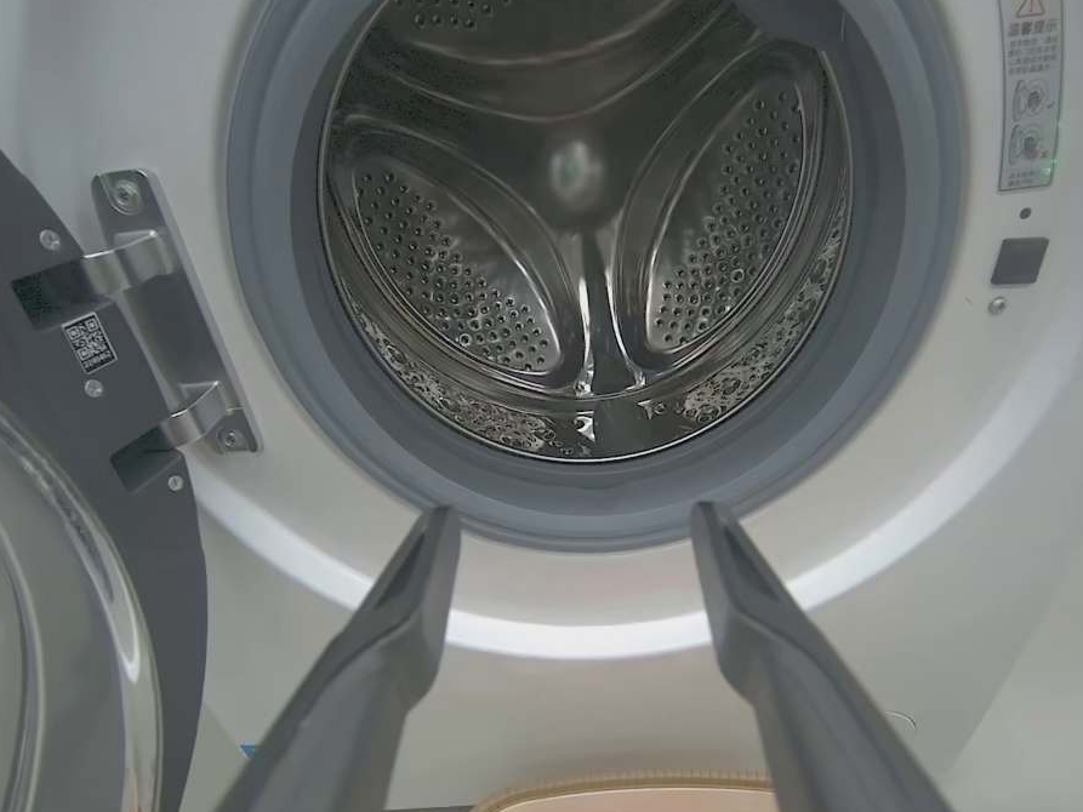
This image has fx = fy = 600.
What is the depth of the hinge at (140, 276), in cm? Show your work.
True size ≈ 12.0 cm
Opposite edges: (101, 174), (205, 443)
Apparent size = √((205 − 101)² + (443 − 174)²) = 288 px
Depth = focal length × true size ÷ apparent size = 600 × 12.0 ÷ 288 = 25.0 cm
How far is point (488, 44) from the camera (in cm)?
44.4
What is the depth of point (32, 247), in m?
0.194
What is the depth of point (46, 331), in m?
0.197
